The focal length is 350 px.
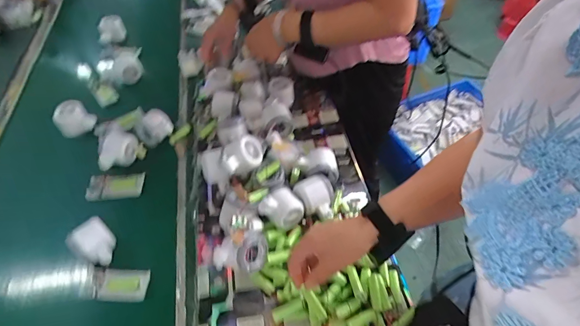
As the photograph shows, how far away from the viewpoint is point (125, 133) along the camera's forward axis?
0.71 metres

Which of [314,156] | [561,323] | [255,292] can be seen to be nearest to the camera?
[561,323]

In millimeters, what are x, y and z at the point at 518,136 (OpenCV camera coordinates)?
(147, -17, 225)

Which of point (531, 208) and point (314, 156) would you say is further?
point (314, 156)

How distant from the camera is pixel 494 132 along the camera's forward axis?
23.2 cm

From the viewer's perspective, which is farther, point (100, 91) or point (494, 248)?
point (100, 91)

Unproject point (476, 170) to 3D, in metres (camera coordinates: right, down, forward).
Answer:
(0.129, 0.005, 0.241)

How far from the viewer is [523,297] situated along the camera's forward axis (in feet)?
0.64

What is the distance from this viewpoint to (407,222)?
1.403ft

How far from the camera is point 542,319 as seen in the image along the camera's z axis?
18.5 centimetres

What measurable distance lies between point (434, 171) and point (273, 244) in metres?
0.28

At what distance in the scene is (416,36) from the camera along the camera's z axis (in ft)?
2.63

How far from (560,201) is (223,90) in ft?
2.17

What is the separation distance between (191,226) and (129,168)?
0.689ft

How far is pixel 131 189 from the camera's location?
67.2 cm

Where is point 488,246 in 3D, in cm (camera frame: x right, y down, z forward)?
(12.2, 5.1, 21.6)

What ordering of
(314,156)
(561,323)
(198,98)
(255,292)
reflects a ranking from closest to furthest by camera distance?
(561,323) < (255,292) < (314,156) < (198,98)

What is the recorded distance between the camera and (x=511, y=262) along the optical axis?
0.21 m

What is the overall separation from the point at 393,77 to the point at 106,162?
62.8 centimetres

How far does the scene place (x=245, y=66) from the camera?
2.652 feet

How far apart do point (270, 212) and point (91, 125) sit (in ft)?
1.57

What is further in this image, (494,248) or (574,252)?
(494,248)

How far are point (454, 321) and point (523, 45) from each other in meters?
0.29
